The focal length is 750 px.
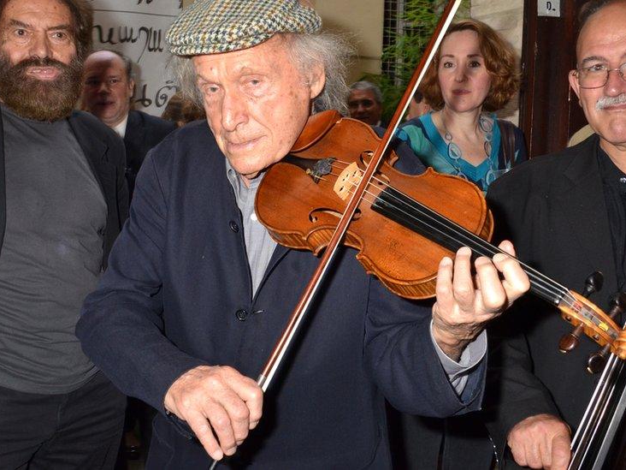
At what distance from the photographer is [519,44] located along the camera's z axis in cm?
422

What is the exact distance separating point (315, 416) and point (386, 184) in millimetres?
532

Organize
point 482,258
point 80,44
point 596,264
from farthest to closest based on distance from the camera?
point 80,44 → point 596,264 → point 482,258

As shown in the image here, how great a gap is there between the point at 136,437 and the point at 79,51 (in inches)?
104

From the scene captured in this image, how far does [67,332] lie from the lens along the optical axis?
2.47 m

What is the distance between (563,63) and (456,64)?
0.90 metres

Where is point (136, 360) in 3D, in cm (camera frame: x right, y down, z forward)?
(-35, 25, 148)

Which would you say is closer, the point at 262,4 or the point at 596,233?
the point at 262,4

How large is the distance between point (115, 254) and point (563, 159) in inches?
52.8

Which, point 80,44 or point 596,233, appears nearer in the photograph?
point 596,233

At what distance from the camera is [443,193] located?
1.64 metres

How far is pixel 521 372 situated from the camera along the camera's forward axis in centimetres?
206

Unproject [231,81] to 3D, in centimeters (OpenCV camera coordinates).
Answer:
(-18, -34, 165)

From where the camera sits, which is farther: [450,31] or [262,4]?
[450,31]

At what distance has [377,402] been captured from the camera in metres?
1.70

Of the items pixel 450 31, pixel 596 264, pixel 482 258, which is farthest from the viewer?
pixel 450 31

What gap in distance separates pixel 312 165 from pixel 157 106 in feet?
13.3

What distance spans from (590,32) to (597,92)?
8.0 inches

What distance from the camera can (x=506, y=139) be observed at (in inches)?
138

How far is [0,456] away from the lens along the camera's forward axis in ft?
7.71

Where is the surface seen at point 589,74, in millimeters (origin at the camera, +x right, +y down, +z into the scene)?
(813, -470, 2228)

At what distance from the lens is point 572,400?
2062 millimetres

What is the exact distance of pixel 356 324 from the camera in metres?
1.65
